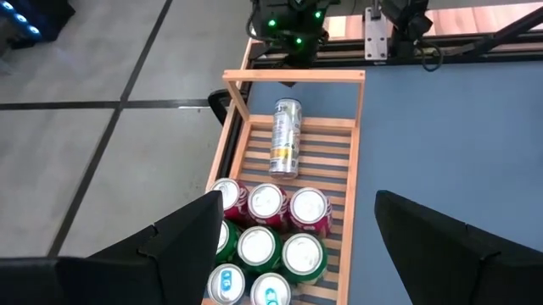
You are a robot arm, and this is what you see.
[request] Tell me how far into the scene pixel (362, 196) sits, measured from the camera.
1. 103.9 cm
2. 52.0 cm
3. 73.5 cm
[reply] 2
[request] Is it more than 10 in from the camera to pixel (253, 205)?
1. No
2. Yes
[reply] 2
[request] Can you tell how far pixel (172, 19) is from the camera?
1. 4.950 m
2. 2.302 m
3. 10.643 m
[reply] 2
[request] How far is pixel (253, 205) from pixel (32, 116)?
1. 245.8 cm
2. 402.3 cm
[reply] 1
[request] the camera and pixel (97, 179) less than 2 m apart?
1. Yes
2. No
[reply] 1
